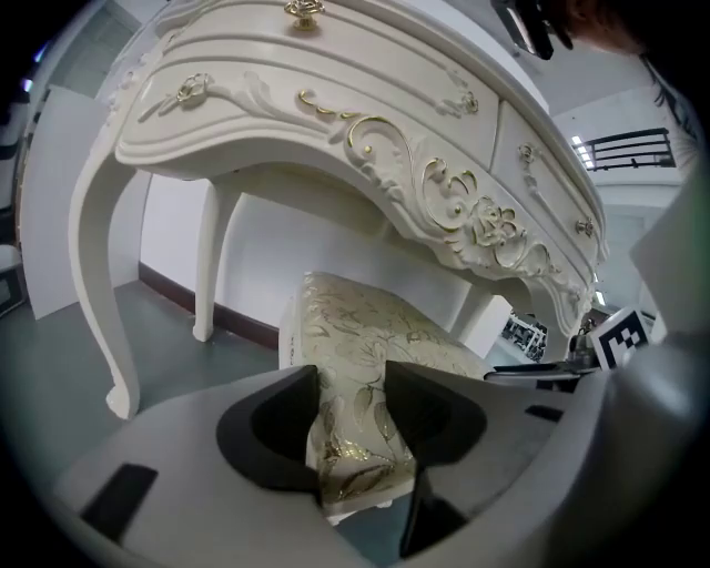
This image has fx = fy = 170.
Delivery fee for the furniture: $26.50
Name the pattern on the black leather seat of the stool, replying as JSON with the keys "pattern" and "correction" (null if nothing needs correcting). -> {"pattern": "floral and leafy", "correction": "The seat is not black; it is a pale cream with gold tones."}
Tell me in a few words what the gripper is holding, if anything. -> Nothing; its jaws are open
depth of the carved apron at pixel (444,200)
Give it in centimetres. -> 10.6 cm
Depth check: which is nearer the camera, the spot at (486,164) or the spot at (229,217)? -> the spot at (486,164)
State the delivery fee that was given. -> The delivery fee is $26.50.
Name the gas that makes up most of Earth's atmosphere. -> Nitrogen
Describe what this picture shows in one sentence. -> A fisheye view past open gripper jaws shows an ornate white piece of furniture with drawers, curved legs and gold-accented carving, with a patterned upholstered stool in front of it.
